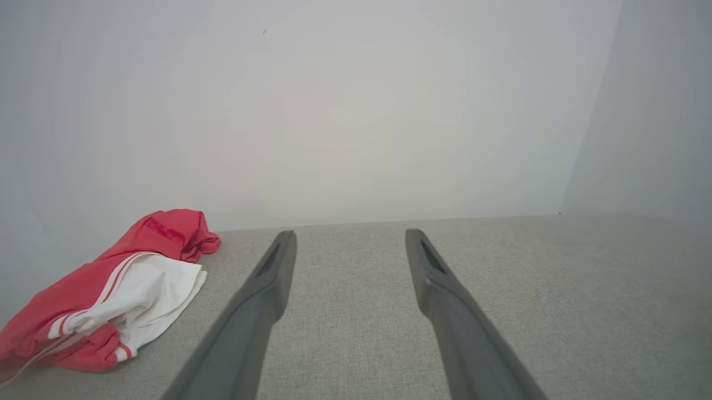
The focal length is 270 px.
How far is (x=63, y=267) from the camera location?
2.115 feet

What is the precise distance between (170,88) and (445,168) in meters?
0.61

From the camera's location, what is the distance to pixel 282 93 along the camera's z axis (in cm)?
55.2

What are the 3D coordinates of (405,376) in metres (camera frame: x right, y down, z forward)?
(0.042, 0.156, 0.227)

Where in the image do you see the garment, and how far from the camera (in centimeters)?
(111,294), 26.7 centimeters

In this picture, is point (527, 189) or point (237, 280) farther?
point (527, 189)

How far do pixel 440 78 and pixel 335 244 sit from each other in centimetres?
42.5

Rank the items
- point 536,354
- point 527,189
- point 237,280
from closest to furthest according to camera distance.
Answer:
point 536,354 → point 237,280 → point 527,189

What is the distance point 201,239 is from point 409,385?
1.109 ft

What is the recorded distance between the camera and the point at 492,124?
641mm

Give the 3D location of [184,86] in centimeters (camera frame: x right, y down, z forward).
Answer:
(-33.0, -20.5, 52.1)

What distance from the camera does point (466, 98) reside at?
60.9 centimetres

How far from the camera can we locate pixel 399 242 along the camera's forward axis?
40.0 cm

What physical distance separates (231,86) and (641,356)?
0.68 m

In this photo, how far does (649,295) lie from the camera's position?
0.28 meters

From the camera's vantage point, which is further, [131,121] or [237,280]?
[131,121]

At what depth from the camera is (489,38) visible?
56.6 centimetres

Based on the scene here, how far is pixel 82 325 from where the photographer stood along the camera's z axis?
0.22 metres
